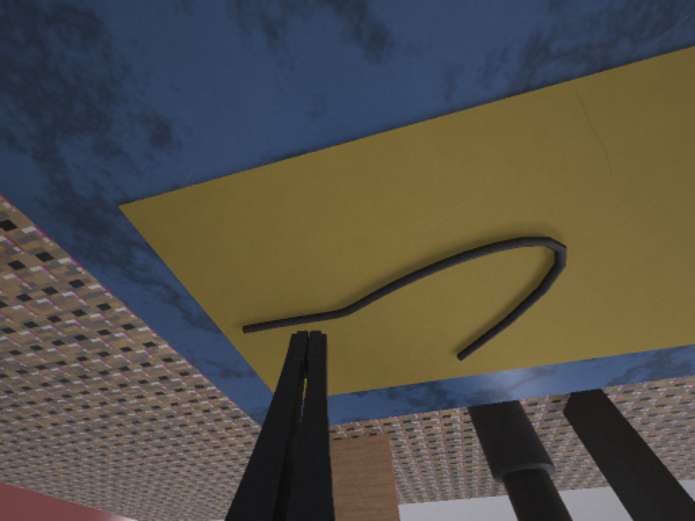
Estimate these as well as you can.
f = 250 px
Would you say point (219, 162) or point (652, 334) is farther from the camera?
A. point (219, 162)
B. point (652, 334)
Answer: B
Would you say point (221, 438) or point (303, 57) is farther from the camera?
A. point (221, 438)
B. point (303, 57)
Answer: A
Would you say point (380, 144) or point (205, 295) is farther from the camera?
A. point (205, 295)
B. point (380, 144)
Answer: A
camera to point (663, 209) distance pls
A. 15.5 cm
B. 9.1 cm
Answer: A
